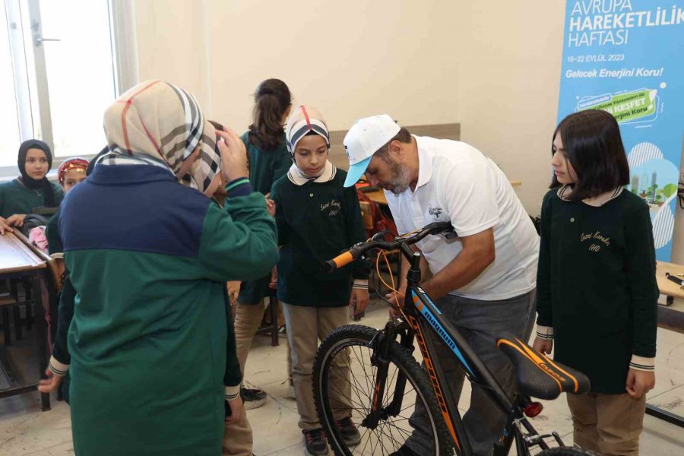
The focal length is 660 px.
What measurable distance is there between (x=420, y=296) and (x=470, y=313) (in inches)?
10.0

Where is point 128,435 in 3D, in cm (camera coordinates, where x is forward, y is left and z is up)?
(136, 44, -43)

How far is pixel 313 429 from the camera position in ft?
8.59

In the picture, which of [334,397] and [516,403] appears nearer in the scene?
[516,403]

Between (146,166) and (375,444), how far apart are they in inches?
67.0

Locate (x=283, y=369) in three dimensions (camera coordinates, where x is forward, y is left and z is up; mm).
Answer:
(3477, 310, -746)

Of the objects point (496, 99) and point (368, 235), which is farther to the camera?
point (496, 99)

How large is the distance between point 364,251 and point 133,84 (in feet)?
10.3

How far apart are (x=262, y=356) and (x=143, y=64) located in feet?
7.11

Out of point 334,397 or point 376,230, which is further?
point 376,230

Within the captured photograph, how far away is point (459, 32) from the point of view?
613cm

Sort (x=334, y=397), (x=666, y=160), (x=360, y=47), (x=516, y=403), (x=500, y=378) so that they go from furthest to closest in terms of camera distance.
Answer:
(x=360, y=47) → (x=666, y=160) → (x=334, y=397) → (x=500, y=378) → (x=516, y=403)

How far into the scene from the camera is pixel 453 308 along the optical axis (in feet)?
6.88

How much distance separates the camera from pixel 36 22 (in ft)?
14.0

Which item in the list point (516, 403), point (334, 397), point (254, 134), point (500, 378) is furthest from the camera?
point (254, 134)

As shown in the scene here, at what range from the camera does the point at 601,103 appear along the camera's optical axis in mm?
4770

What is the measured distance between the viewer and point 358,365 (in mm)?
2855

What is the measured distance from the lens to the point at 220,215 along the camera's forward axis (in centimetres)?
131

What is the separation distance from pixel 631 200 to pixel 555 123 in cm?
386

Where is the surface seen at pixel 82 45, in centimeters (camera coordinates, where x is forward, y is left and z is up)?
(444, 174, 123)

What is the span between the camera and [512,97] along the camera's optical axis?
5801 millimetres

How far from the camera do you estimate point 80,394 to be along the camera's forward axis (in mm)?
1377

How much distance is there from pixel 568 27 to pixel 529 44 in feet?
2.26
